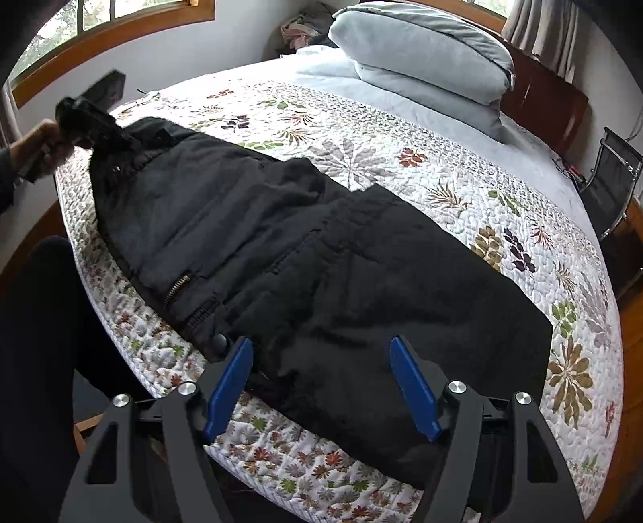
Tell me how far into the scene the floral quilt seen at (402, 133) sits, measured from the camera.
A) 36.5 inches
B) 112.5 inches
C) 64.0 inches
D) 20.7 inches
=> D) 20.7 inches
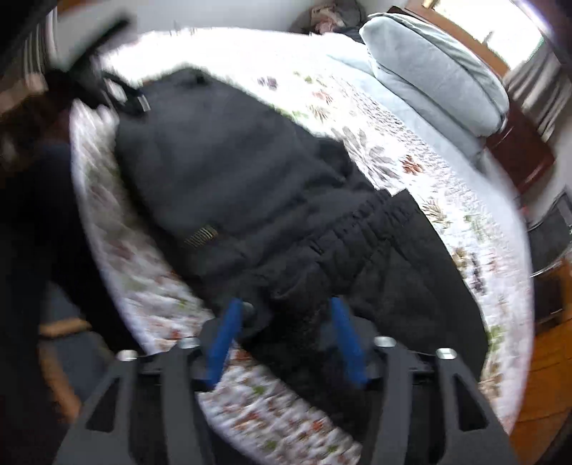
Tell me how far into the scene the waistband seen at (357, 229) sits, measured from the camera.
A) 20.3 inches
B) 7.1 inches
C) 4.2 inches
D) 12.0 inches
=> B) 7.1 inches
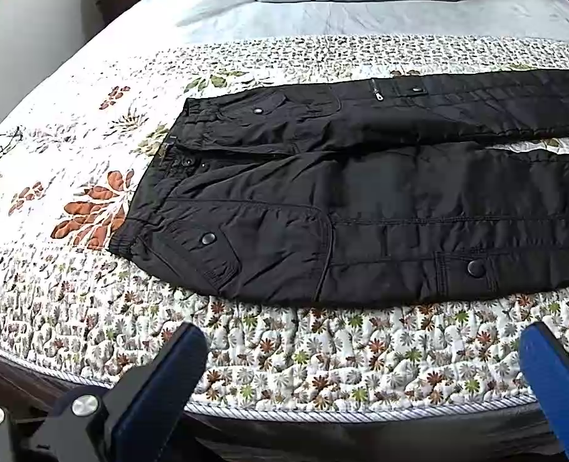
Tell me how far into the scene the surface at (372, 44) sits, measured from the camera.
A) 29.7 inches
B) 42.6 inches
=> A) 29.7 inches
